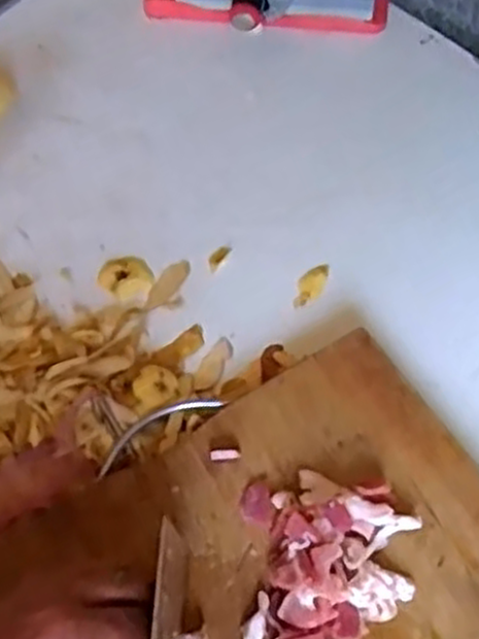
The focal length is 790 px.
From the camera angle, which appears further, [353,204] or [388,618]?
[353,204]

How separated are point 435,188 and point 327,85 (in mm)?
151

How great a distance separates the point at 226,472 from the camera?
1.758 feet

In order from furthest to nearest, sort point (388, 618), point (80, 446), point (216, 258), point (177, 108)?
1. point (177, 108)
2. point (216, 258)
3. point (80, 446)
4. point (388, 618)

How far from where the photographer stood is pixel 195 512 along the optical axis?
20.67 inches

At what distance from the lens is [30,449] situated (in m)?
0.555

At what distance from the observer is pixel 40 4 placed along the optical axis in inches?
32.12

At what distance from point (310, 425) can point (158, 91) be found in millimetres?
361

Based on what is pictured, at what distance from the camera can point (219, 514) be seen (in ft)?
1.717

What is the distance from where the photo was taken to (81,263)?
0.646 meters

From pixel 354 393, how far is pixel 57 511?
21.9cm

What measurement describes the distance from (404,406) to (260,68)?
0.369 metres

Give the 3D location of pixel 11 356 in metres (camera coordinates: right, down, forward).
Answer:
(-0.172, 0.027, 0.597)

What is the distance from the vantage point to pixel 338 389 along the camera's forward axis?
565 millimetres

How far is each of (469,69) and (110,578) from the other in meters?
0.583

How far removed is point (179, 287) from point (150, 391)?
0.326ft

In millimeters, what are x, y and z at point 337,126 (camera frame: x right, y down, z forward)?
(89, -177, 723)

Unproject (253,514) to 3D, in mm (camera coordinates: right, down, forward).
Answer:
(9, 127, 521)

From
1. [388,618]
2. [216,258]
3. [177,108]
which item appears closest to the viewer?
[388,618]

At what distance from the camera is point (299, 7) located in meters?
0.767

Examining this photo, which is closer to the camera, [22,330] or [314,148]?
[22,330]

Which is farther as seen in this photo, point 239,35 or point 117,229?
point 239,35

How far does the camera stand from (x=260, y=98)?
2.411 feet
